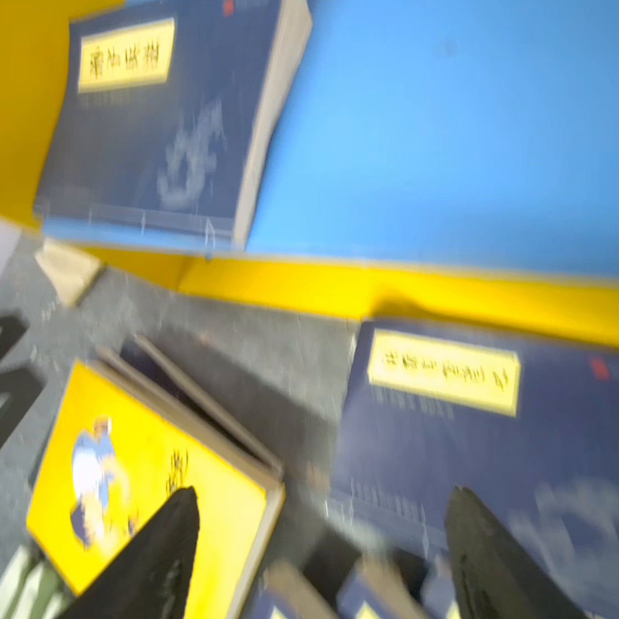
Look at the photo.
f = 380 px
If the top book at (183, 66) swapped spots with whatever lies at the centre of the frame, would the top book at (183, 66) head right or left?
Right.
If a scanner bar swept this photo starting at its right side, which would it pass over sooner, the yellow book at (131, 445) or the navy book at (540, 422)?
The navy book.
Rotate this picture by 180°. Which side is the navy book at (540, 422) on relative to the yellow book at (131, 445), left or right?
Left.
